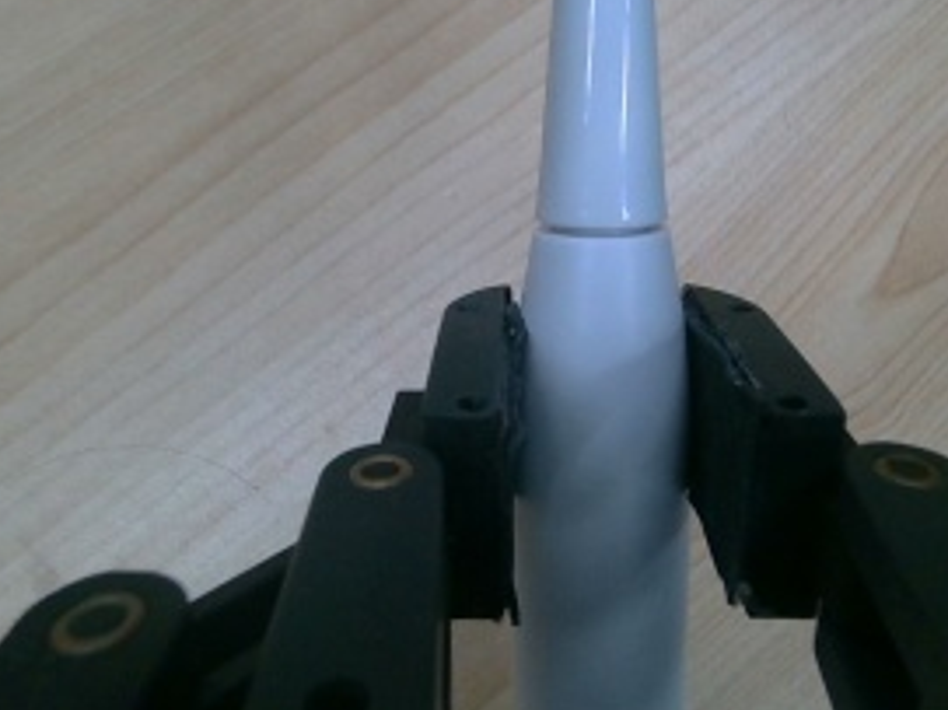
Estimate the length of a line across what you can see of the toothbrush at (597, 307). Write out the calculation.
Physical size ~ 2.0 cm
Endpoints: (522, 307), (680, 307)
Apparent size = 680 - 522 = 158 px
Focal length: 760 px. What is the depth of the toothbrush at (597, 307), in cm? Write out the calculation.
Distance = focal length * physical size / apparent size = 760 * 2.0 / 158 = 9.6 cm
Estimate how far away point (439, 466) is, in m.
0.071
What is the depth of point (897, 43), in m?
0.190
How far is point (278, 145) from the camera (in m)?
0.182
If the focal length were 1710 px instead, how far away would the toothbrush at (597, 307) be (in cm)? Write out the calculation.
Distance = focal length * physical size / apparent size = 1710 * 2.0 / 158 = 21.6 cm
